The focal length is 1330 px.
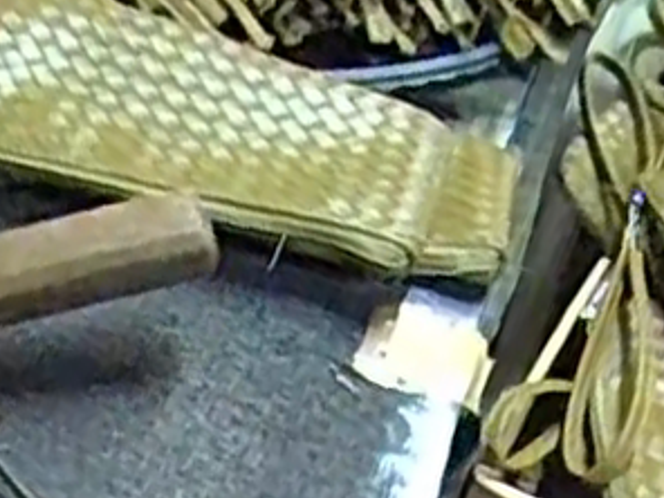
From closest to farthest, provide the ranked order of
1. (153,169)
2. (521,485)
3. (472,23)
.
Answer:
(153,169)
(472,23)
(521,485)

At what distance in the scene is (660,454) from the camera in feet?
2.21

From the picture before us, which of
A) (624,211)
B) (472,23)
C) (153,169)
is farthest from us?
(624,211)

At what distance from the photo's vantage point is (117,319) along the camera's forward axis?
1.605 ft

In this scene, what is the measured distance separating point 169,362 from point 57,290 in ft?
0.18

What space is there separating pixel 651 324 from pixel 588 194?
89 millimetres

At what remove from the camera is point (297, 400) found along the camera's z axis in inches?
18.74

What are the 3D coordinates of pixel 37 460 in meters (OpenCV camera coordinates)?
(-0.099, 0.072, 0.439)

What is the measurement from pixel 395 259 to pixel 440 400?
0.177 ft

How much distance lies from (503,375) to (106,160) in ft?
1.76

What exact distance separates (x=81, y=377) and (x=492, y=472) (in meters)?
0.27

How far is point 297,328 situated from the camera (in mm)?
500

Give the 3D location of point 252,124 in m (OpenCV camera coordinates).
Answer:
(-0.033, -0.051, 0.543)

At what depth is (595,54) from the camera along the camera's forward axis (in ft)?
2.71

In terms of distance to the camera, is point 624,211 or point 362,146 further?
point 624,211

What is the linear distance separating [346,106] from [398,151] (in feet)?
0.11

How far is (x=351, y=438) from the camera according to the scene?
46.5cm

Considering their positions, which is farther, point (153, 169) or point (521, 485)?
point (521, 485)

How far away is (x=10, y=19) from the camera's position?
55.4cm

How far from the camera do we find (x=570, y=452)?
68.7 cm

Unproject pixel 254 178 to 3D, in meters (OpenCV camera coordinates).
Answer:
(-0.030, -0.028, 0.520)

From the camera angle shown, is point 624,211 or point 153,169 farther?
point 624,211

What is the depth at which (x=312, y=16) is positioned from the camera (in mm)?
606
